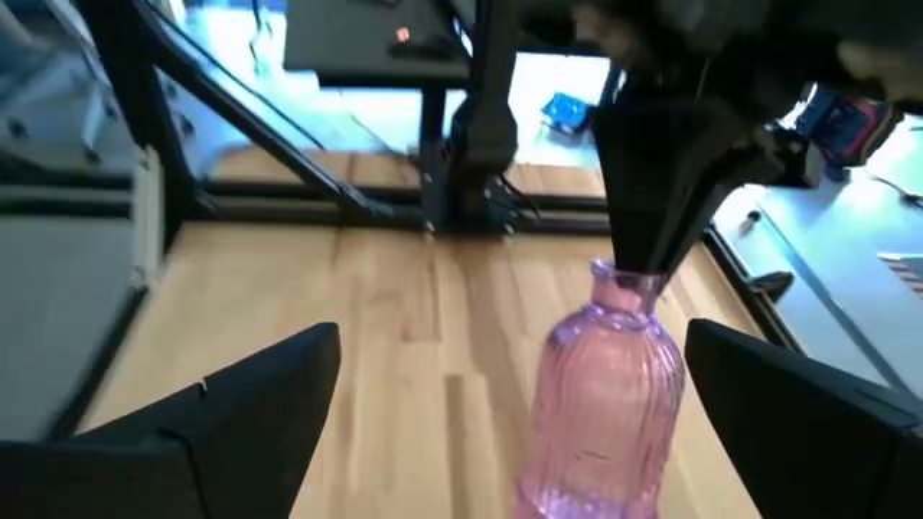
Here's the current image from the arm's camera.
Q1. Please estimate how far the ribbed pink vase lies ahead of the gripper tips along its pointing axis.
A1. Approximately 0.056 m

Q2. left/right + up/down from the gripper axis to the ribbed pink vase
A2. 0.043 m right, 0.048 m down

